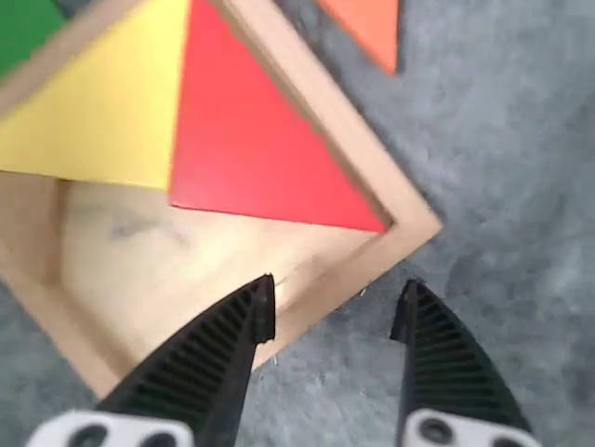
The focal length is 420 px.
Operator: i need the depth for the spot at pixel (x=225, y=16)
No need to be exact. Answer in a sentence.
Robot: It's roughly 13cm from the lens.
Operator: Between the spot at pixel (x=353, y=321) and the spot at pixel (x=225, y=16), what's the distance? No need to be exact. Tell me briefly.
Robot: roughly 11cm
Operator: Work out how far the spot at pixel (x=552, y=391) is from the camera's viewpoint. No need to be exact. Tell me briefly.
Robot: About 15cm.
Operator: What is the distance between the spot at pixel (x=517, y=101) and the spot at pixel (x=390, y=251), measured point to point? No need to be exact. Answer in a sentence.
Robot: It's about 7cm.
